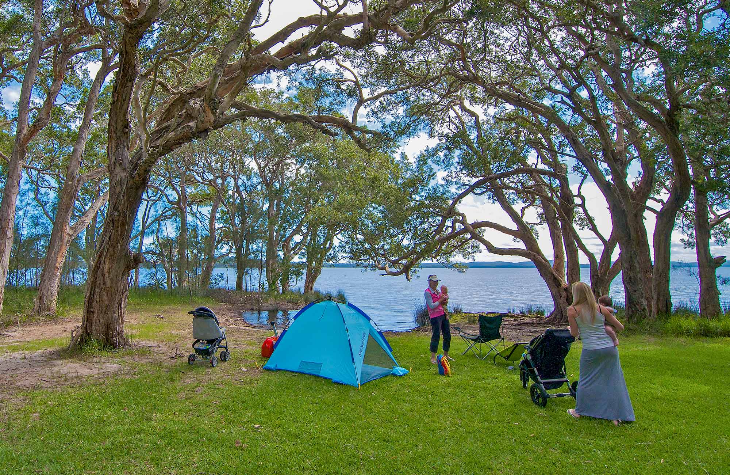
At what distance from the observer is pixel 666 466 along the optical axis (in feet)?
11.6

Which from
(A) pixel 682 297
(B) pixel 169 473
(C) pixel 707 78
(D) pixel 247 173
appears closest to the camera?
(B) pixel 169 473

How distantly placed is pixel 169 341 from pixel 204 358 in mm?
2563

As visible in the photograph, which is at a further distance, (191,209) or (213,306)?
(191,209)

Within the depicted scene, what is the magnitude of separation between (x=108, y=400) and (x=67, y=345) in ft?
12.3

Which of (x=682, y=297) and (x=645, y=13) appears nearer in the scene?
(x=645, y=13)

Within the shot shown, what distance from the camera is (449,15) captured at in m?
10.1

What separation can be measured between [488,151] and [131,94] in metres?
8.49

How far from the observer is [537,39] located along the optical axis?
11.0 meters

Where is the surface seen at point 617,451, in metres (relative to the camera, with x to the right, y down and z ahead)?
(2.28, 1.93, 3.84)

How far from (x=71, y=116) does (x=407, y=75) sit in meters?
13.2

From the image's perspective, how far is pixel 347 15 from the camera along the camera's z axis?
24.9 feet

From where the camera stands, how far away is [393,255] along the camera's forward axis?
44.2 feet

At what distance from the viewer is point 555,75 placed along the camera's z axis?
11.8m

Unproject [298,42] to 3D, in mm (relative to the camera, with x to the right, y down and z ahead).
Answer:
(-1241, -3609, 7875)

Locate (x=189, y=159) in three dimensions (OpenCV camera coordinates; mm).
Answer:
(-9228, -4073, 22312)

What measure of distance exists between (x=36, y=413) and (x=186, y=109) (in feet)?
17.2

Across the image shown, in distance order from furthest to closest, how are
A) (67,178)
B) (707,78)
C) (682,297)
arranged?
(682,297) → (67,178) → (707,78)

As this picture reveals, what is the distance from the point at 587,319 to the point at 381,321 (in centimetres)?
1443

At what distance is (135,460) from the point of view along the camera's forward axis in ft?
11.8

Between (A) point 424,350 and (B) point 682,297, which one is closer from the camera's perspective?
(A) point 424,350

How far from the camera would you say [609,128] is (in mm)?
14273

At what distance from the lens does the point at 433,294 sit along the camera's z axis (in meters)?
7.11
